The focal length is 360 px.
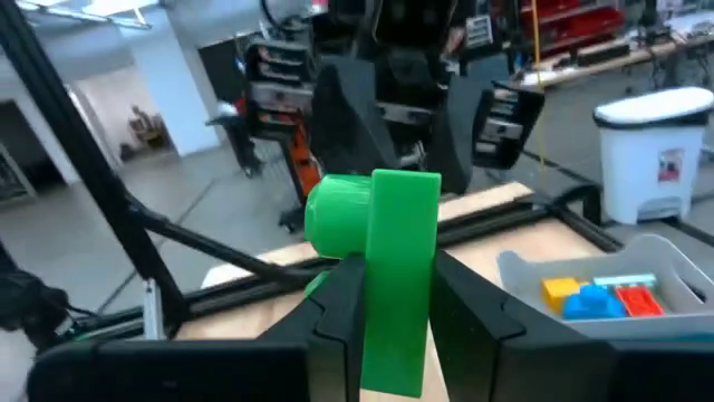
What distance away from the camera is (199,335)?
2.035 ft

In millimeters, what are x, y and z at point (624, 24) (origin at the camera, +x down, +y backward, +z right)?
(-2174, -4320, 3228)

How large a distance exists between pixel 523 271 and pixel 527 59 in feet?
7.847

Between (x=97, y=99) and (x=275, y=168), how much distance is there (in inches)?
131.86

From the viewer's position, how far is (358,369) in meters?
0.079

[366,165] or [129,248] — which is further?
[129,248]

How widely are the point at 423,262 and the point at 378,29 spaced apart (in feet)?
0.578

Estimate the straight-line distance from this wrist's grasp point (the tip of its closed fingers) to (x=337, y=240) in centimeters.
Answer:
1.8

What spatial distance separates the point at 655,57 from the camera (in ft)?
6.802

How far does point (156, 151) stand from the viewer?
4952mm

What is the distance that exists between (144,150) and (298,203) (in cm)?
304.3

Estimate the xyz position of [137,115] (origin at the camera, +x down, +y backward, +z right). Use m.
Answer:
(-1.166, -4.756, -2.942)

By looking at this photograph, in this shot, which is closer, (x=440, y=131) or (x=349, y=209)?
(x=349, y=209)

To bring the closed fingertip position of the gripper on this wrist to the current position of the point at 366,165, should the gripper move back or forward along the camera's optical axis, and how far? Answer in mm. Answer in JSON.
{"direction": "forward", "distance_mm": 65}

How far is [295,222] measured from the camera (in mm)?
2894

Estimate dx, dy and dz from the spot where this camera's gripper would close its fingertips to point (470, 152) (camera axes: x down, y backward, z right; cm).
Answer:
(-4.3, -6.6, 4.4)

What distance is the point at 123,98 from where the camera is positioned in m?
4.653

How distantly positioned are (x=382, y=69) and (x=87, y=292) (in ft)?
11.272

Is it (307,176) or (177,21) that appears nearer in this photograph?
(307,176)

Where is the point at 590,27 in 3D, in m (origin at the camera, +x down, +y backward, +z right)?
(-2.176, -4.408, 2.878)

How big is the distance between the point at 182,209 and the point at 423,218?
14.129 ft

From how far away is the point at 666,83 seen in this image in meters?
2.267

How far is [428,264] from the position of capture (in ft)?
0.314

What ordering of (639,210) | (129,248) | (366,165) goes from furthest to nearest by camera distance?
(639,210) > (129,248) > (366,165)

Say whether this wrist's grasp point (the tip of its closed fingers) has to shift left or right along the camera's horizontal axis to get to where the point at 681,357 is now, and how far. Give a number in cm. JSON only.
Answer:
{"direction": "right", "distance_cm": 2.0}

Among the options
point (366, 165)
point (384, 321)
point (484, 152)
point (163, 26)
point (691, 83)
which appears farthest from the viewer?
point (163, 26)

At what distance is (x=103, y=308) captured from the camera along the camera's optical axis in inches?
98.98
